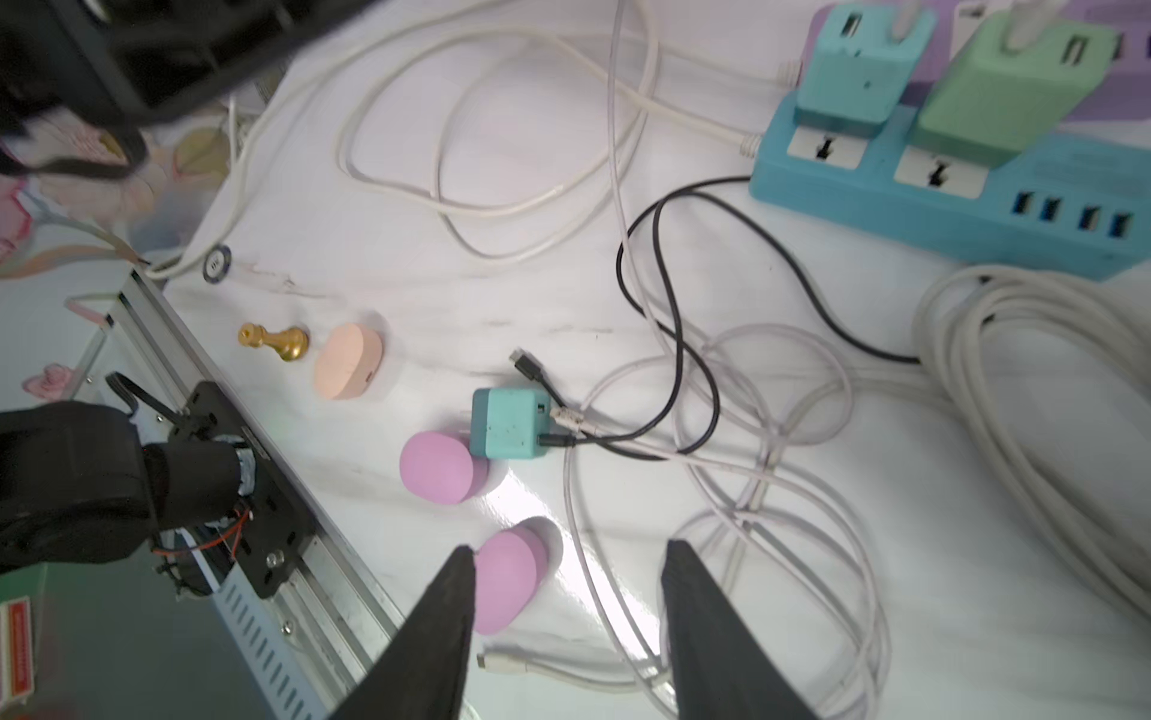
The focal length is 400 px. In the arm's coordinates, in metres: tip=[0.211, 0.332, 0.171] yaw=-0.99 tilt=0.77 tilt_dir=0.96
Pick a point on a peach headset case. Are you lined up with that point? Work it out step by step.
Peach headset case: at (346, 362)
Spot straight below the gripper: (653, 499)
Offset right in the image ≈ -0.224 m
Offset up in the image ≈ 0.087 m
Image right, in the arm's axes = (cos(yaw), sin(yaw)) = (cos(-0.99), sin(-0.99)) = (0.549, -0.836)
Image up, in the arm's axes = (-sin(yaw), cos(yaw)) = (0.836, 0.549)
Move = offset right * image right + offset up * image up = -0.224 * (0.549, -0.836) + 0.087 * (0.836, 0.549) = (-0.050, 0.235) m
Goal = tip + move = (0.211, 0.332) + (-0.050, 0.235) = (0.161, 0.567) m
Distance to move = sqrt((-0.050)^2 + 0.235^2) = 0.240 m
Lined up (within 0.02 m)? 0.240 >= 0.02, so no
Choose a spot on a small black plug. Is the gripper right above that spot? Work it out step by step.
Small black plug: at (527, 365)
Spot straight below the gripper: (653, 499)
Offset right in the image ≈ -0.080 m
Offset up in the image ≈ 0.079 m
Image right, in the arm's axes = (cos(yaw), sin(yaw)) = (cos(-0.99), sin(-0.99)) = (0.549, -0.836)
Image up, in the arm's axes = (-sin(yaw), cos(yaw)) = (0.836, 0.549)
Move = offset right * image right + offset up * image up = -0.080 * (0.549, -0.836) + 0.079 * (0.836, 0.549) = (0.022, 0.110) m
Goal = tip + move = (0.211, 0.332) + (0.022, 0.110) = (0.233, 0.442) m
Distance to move = sqrt(0.022^2 + 0.110^2) = 0.112 m
Lined up (within 0.02 m)? 0.112 >= 0.02, so no
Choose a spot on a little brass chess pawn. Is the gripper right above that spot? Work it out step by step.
Little brass chess pawn: at (277, 340)
Spot straight below the gripper: (653, 499)
Offset right in the image ≈ -0.306 m
Offset up in the image ≈ 0.110 m
Image right, in the arm's axes = (cos(yaw), sin(yaw)) = (cos(-0.99), sin(-0.99)) = (0.549, -0.836)
Image up, in the arm's axes = (-sin(yaw), cos(yaw)) = (0.836, 0.549)
Move = offset right * image right + offset up * image up = -0.306 * (0.549, -0.836) + 0.110 * (0.836, 0.549) = (-0.076, 0.316) m
Goal = tip + move = (0.211, 0.332) + (-0.076, 0.316) = (0.135, 0.648) m
Distance to move = sqrt((-0.076)^2 + 0.316^2) = 0.325 m
Lined up (within 0.02 m)? 0.325 >= 0.02, so no
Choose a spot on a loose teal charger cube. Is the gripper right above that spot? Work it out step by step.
Loose teal charger cube: at (508, 424)
Spot straight below the gripper: (653, 499)
Offset right in the image ≈ -0.083 m
Offset up in the image ≈ 0.041 m
Image right, in the arm's axes = (cos(yaw), sin(yaw)) = (cos(-0.99), sin(-0.99)) = (0.549, -0.836)
Image up, in the arm's axes = (-sin(yaw), cos(yaw)) = (0.836, 0.549)
Move = offset right * image right + offset up * image up = -0.083 * (0.549, -0.836) + 0.041 * (0.836, 0.549) = (-0.011, 0.092) m
Goal = tip + move = (0.211, 0.332) + (-0.011, 0.092) = (0.200, 0.424) m
Distance to move = sqrt((-0.011)^2 + 0.092^2) = 0.093 m
Lined up (within 0.02 m)? 0.093 >= 0.02, so no
